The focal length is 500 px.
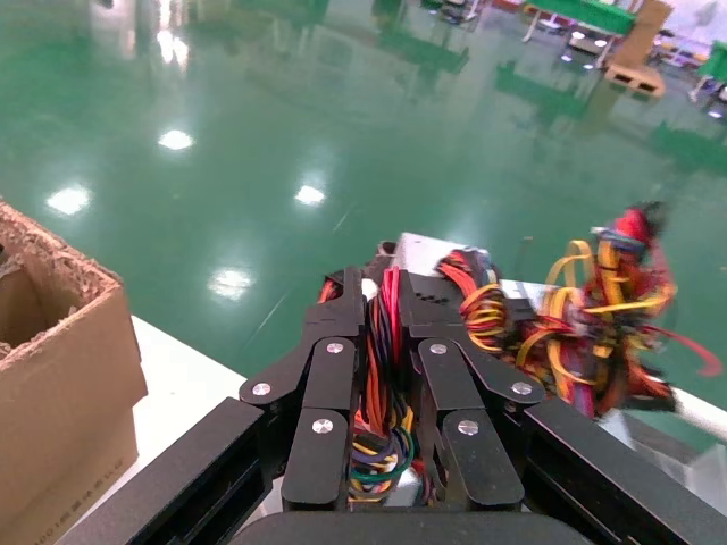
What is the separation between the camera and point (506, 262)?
197.6 centimetres

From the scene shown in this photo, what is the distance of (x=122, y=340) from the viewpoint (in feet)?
1.321

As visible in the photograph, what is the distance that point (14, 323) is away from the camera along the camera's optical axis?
408mm

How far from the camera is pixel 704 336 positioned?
194.1cm

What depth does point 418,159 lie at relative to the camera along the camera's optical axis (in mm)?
2424

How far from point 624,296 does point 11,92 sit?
2517 millimetres

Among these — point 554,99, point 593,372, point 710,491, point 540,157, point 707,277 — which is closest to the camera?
point 593,372

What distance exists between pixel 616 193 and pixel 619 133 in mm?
844

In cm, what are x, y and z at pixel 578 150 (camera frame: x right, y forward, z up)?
(124.6, 291.8, 70.7)

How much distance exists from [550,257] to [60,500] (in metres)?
1.973

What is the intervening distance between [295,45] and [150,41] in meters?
0.897

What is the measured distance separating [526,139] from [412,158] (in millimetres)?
870

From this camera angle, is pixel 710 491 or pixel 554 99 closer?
pixel 710 491

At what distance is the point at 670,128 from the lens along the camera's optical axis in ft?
11.521

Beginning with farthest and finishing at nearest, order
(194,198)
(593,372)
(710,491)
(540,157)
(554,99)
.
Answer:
1. (554,99)
2. (540,157)
3. (194,198)
4. (710,491)
5. (593,372)

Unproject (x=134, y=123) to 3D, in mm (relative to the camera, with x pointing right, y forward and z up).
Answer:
(-979, 2080, 638)

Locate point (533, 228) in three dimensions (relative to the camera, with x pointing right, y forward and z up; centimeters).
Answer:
(74.6, 221.1, 19.2)

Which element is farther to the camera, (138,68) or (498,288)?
(138,68)

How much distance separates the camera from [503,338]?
320 millimetres

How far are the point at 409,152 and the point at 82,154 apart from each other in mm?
1432

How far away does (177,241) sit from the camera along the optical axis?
1.631 meters

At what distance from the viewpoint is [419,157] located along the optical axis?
244.0cm

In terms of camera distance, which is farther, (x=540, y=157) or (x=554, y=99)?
(x=554, y=99)
